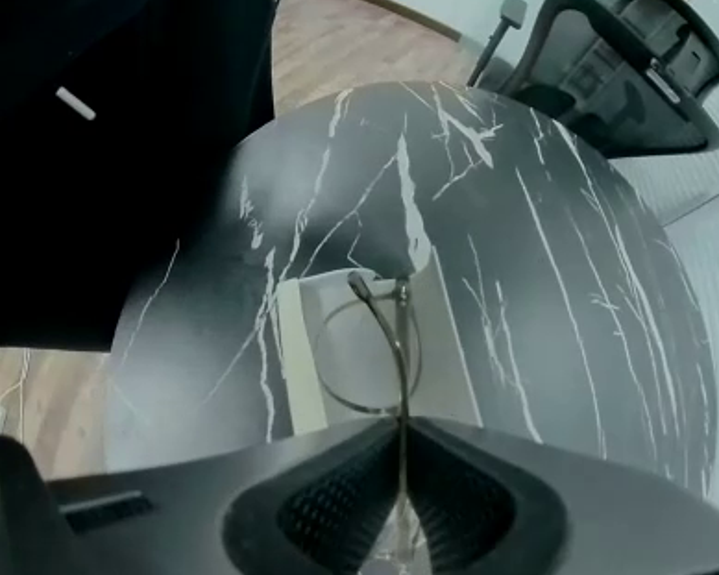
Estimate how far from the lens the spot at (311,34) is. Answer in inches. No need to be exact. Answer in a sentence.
In this image, the depth of the spot at (311,34) is roughly 52 inches.
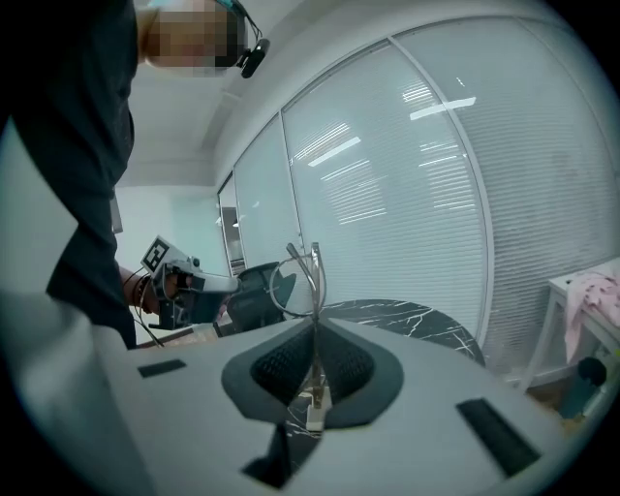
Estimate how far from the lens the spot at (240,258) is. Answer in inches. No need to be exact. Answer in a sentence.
In this image, the depth of the spot at (240,258) is roughly 101 inches.
